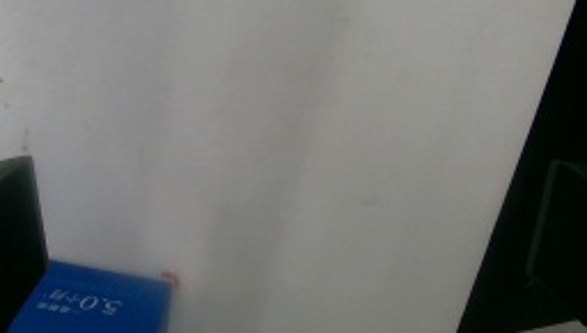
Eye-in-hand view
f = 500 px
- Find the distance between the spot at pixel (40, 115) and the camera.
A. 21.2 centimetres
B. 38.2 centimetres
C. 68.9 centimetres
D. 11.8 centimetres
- A. 21.2 centimetres
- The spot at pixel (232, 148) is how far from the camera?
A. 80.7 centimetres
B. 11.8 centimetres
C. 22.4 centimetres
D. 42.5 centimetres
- C. 22.4 centimetres
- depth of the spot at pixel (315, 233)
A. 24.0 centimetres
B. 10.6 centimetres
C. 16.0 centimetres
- A. 24.0 centimetres
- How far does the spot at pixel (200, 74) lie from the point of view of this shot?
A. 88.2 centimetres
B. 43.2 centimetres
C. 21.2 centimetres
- C. 21.2 centimetres
